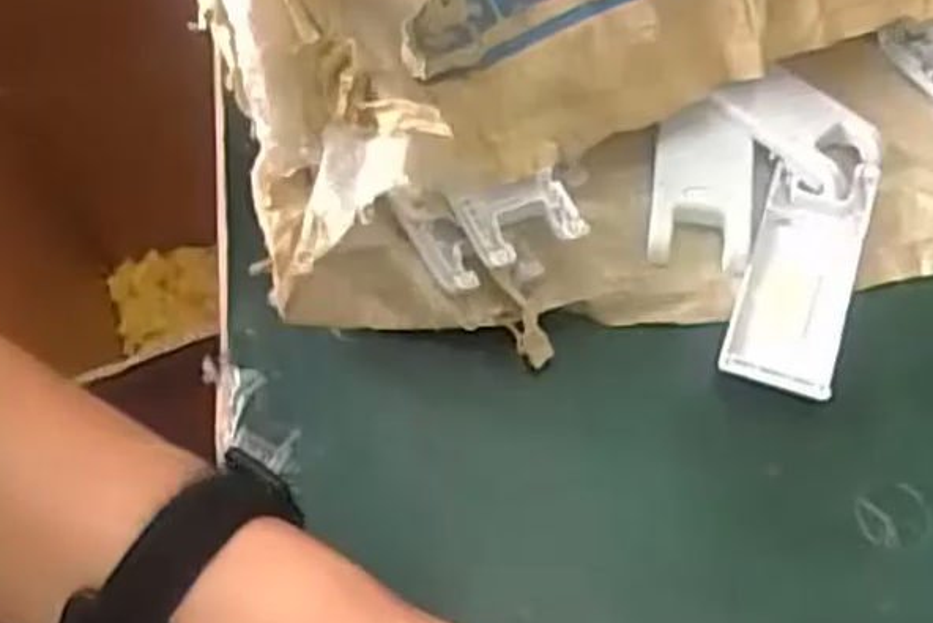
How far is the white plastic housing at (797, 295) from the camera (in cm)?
41.0
